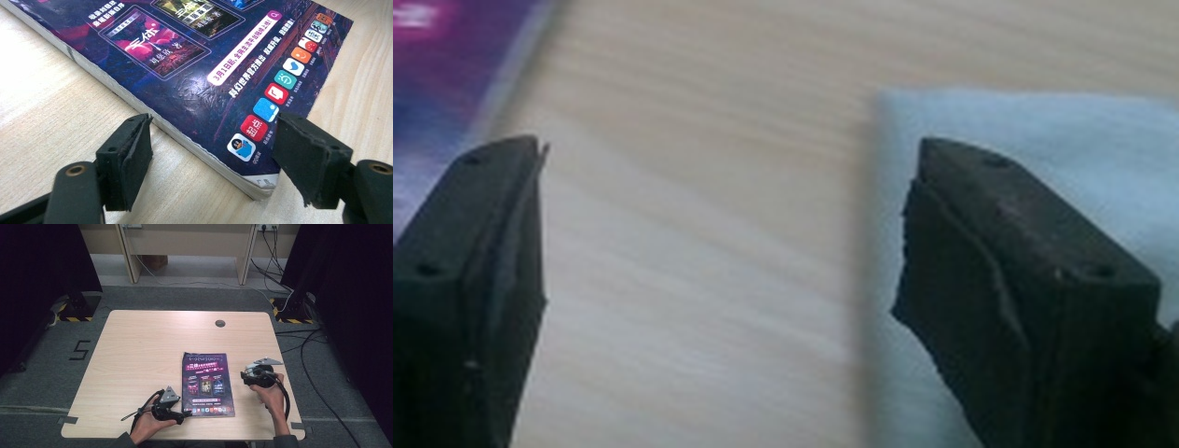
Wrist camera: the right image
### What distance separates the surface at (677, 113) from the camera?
17.0 cm

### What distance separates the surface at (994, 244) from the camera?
8.6 cm

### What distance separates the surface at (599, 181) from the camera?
16.2 cm

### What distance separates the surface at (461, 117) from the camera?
15.6 cm

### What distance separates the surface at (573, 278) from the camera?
15.3 cm

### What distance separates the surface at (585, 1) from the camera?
17.9 cm

